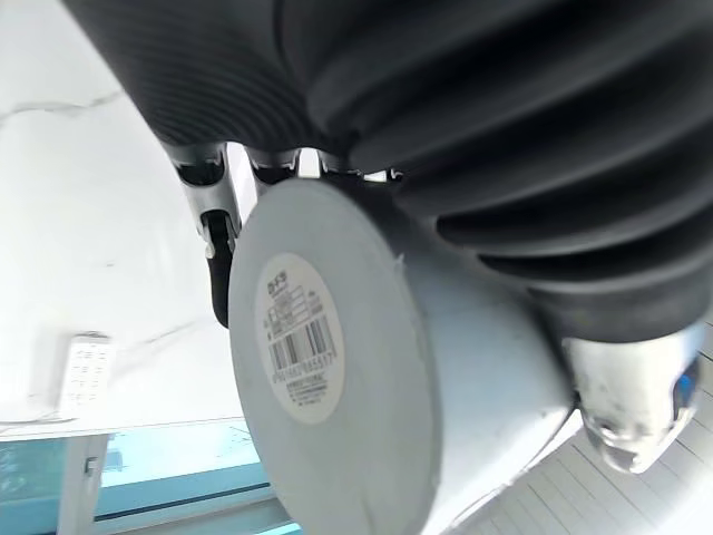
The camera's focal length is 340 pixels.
Query: In three-dimensional space, how far apart are the spot at 322,421 and the barcode label at pixel 298,351? (Unit: metres) Return JSON.
Result: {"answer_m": 0.021}
Query: Length of the straight line joining the spot at 81,17 and the spot at 70,99? (Unit: metres) Return JSON.
Result: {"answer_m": 0.471}
Query: Check whether the distance from the camera to the barcode label at pixel 298,351 exceeds 0.046 m. Return JSON.
Result: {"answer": true}
Query: distance camera the spot at 70,99
(Unit: metres) Return JSON.
Result: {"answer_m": 0.392}
